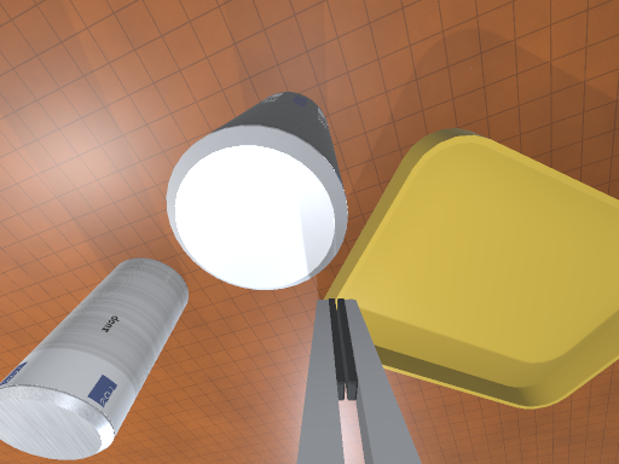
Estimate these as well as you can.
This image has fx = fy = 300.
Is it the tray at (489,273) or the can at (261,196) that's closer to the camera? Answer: The can.
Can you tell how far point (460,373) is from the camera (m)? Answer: 0.308 metres.
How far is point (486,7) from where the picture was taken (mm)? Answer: 168 millimetres.
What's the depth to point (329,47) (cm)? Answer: 17.8 centimetres.
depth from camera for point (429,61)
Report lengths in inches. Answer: 7.1 inches.
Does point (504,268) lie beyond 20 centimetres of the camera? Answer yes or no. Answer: Yes.
